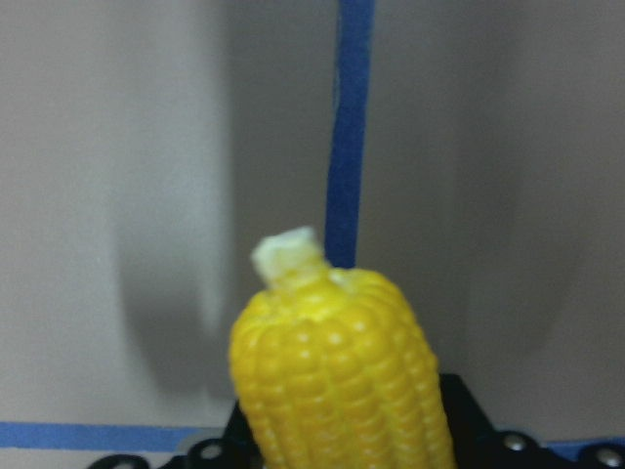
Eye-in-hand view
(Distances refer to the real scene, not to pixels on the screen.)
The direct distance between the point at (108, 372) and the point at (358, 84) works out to 0.120m.
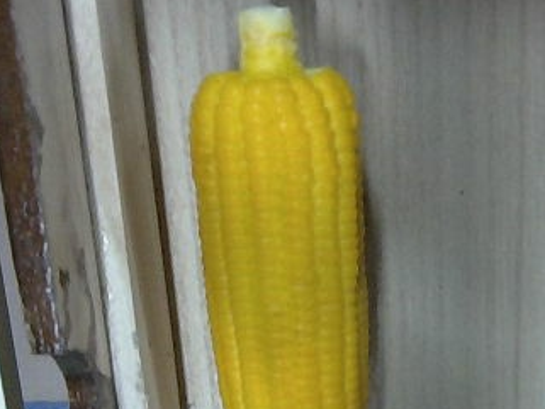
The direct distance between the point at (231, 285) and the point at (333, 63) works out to 0.079m.
